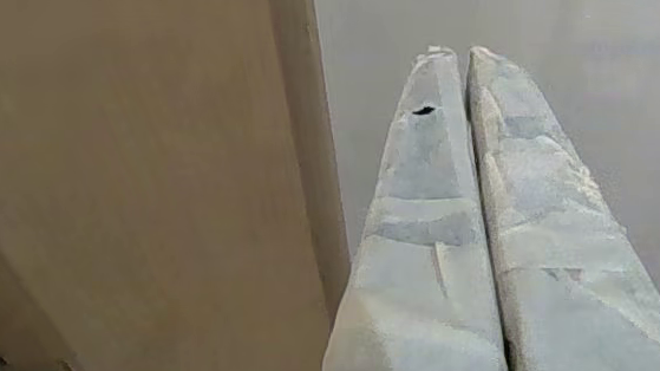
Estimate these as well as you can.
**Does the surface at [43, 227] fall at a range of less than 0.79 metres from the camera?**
Yes.

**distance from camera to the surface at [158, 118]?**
0.385 metres.

